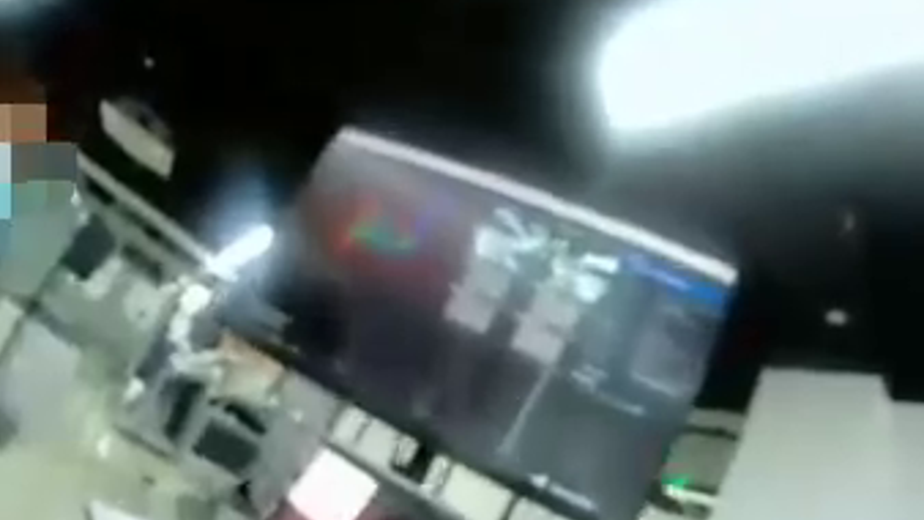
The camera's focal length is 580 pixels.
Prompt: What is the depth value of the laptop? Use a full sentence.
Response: The laptop is at a depth of 724 mm.

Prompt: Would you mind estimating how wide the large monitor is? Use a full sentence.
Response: The breadth of the large monitor is about 341 mm.

